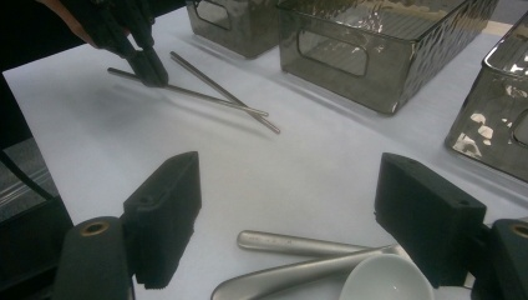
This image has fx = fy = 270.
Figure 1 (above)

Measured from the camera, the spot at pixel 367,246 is 179 mm away.
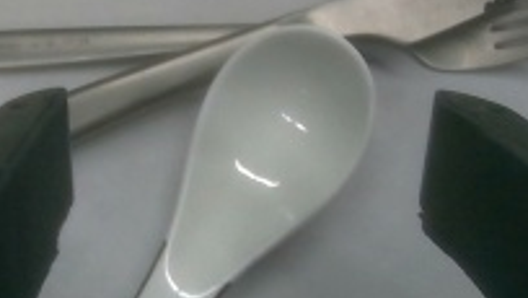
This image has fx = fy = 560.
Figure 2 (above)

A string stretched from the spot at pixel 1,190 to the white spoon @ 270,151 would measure 93 mm.
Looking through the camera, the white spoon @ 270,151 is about 153 mm away.
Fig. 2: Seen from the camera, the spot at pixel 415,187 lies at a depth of 162 mm.
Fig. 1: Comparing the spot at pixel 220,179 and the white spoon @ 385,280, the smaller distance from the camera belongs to the white spoon @ 385,280.
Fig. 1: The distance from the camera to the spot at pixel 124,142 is 277 mm.
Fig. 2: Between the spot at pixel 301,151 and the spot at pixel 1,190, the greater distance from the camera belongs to the spot at pixel 301,151.
